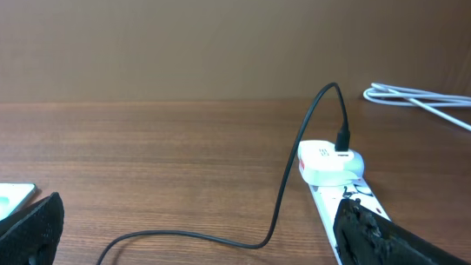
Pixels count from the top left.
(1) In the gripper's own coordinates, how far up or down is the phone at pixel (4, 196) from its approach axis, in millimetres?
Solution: The gripper's vertical error to the phone at pixel (4, 196), expressed in its own frame, is 187 mm down.
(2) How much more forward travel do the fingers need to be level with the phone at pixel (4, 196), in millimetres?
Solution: I'd say 211 mm.
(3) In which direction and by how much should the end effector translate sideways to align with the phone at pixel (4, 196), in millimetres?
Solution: For the phone at pixel (4, 196): 257 mm to the left.
